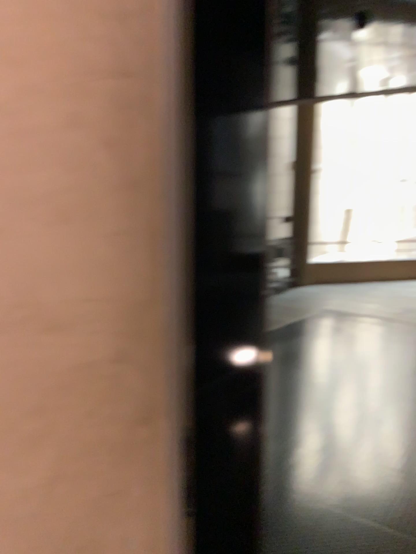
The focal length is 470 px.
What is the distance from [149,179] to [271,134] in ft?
1.28

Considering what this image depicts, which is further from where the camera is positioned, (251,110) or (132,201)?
(251,110)

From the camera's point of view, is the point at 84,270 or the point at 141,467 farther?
the point at 141,467

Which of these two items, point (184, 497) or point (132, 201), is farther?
point (184, 497)

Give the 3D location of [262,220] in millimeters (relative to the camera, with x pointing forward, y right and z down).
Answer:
(1028, 117, -120)

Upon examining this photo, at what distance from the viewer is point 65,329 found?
26.5 inches

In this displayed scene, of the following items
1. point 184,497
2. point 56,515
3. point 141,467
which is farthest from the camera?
point 184,497

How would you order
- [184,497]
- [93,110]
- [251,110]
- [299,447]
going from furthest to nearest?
[299,447], [251,110], [184,497], [93,110]

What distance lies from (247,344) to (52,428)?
480 millimetres

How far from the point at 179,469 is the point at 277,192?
61cm

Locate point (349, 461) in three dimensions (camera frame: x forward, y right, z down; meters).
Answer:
(2.90, 0.87, 1.15)

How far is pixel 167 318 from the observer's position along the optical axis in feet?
2.58

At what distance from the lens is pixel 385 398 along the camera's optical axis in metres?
3.80

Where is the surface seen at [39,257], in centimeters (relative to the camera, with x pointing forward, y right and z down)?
(63, -23, -2)

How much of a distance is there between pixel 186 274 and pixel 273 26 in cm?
57

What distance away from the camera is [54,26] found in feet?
1.99

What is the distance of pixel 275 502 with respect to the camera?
2.47m

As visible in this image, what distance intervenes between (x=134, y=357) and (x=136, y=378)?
4cm

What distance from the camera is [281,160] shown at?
105 centimetres

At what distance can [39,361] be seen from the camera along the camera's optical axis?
2.15ft

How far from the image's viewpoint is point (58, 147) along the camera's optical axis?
0.63 meters

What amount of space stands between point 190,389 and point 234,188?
1.36 ft

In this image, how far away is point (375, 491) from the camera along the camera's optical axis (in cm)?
260
